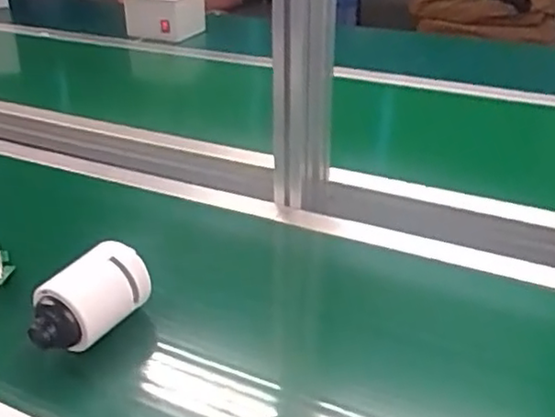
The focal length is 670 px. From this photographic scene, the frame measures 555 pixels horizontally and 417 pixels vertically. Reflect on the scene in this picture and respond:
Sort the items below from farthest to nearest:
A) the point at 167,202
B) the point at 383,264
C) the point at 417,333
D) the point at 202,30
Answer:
the point at 202,30 > the point at 167,202 > the point at 383,264 > the point at 417,333

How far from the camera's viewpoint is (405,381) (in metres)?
0.694

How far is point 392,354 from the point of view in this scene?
27.16 inches

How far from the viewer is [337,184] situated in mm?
987

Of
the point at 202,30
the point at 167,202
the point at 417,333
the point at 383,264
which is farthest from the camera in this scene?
the point at 202,30

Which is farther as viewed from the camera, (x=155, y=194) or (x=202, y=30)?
(x=202, y=30)

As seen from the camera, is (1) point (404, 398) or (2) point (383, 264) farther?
(2) point (383, 264)

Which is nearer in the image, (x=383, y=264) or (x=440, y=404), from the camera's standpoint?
(x=440, y=404)

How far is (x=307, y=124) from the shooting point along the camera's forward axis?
3.373ft

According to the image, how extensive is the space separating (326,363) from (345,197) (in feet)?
1.046

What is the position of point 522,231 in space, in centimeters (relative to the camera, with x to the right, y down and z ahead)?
(32.0, 2.9, 90.2)

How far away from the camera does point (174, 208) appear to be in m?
0.928

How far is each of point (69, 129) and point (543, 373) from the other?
81.8 cm

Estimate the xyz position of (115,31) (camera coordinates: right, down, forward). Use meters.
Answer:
(-0.410, -0.446, 1.687)

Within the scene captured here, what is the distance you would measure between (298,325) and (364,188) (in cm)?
31.7

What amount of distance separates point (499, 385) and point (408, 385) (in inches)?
3.43

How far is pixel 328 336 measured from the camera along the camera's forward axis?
717mm

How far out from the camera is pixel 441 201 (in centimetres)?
95.9

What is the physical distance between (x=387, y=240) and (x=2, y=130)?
0.710m

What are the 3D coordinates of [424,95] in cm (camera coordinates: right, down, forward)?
(33.7, -25.8, 157.1)

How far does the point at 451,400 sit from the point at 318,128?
1.662 ft

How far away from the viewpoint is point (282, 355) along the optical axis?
0.737m

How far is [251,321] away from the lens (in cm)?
73.7
